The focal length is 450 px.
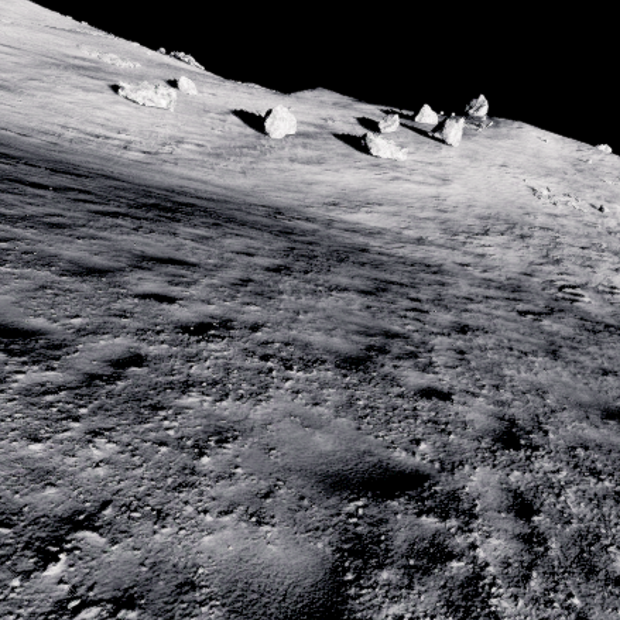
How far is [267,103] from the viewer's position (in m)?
40.8

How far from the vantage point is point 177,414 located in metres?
4.05

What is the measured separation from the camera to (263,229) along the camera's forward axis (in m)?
13.8

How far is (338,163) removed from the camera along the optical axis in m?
30.6

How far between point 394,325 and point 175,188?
11568mm

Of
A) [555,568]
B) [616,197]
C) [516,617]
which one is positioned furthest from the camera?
[616,197]

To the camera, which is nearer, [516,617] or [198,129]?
[516,617]

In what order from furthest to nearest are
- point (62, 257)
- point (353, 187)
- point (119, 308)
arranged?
point (353, 187) > point (62, 257) > point (119, 308)

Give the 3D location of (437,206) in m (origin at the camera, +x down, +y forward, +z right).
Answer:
(-6.00, 26.77, 7.37)

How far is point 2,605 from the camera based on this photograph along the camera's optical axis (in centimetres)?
218

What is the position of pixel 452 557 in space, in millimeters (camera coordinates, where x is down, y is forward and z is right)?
(1878, 3433, 1078)

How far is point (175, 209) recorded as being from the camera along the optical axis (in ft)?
42.3

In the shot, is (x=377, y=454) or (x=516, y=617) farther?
(x=377, y=454)

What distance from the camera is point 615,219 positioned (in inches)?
1490

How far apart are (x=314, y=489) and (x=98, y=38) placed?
55855 mm

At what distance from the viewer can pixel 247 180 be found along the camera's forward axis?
23.1 m

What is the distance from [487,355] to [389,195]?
65.1 feet

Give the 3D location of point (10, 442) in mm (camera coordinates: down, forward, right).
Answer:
(953, 3153, -2153)

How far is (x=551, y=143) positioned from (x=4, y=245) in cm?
6661

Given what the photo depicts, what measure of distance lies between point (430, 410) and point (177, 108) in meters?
32.6

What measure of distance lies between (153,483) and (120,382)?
1367 mm

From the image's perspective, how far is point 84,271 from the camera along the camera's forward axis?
656 centimetres

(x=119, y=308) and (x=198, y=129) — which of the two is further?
(x=198, y=129)
